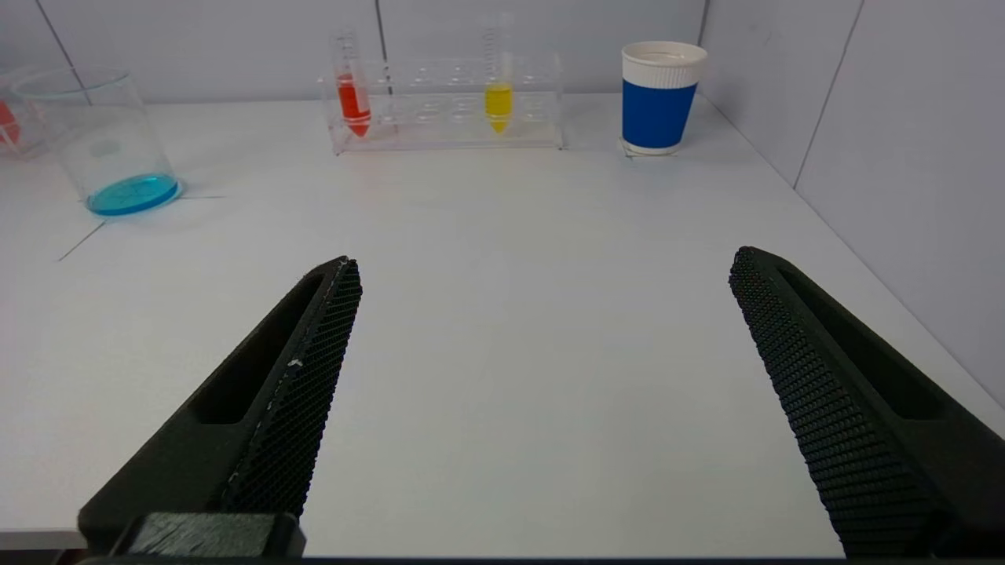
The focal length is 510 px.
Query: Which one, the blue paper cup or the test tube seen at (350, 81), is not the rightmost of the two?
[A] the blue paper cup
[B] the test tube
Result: B
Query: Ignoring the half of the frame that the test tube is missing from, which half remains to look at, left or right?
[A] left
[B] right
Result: A
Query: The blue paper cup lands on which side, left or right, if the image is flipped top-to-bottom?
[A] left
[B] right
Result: B
